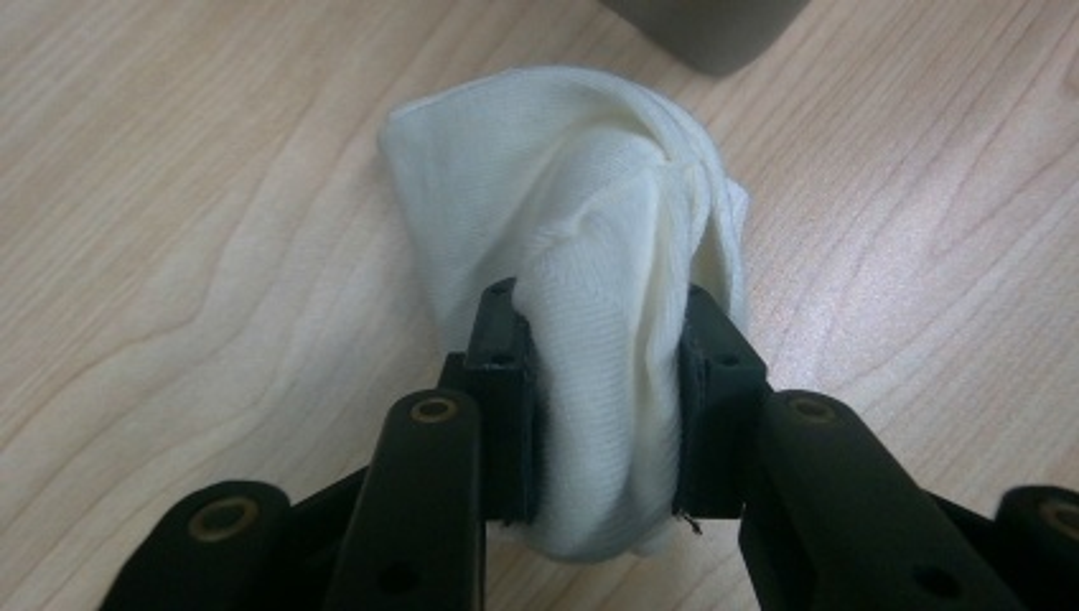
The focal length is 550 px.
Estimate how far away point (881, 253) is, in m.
0.122
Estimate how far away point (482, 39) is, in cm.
13.0
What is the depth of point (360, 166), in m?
0.129
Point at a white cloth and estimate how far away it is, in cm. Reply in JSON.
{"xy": [568, 192], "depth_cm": 9.0}
